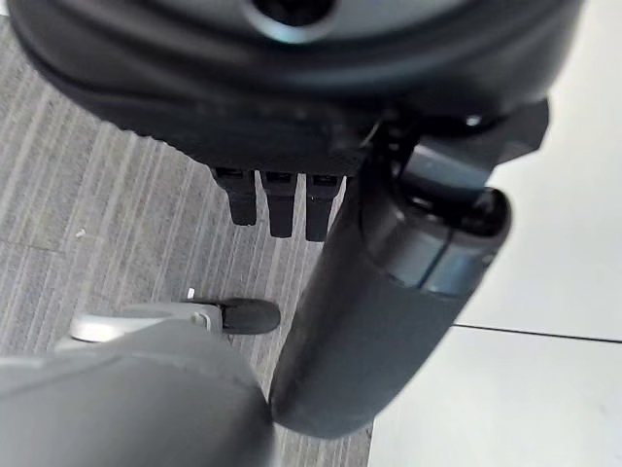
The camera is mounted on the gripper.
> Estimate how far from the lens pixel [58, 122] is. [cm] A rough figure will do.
Roughly 55 centimeters
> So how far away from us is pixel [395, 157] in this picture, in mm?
Roughly 52 millimeters
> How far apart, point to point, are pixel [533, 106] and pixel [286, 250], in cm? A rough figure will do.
Roughly 62 centimeters
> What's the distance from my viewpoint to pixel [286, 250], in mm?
Roughly 653 millimeters
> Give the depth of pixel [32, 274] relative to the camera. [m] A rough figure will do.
Roughly 0.51 meters
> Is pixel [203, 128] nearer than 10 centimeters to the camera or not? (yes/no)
Yes
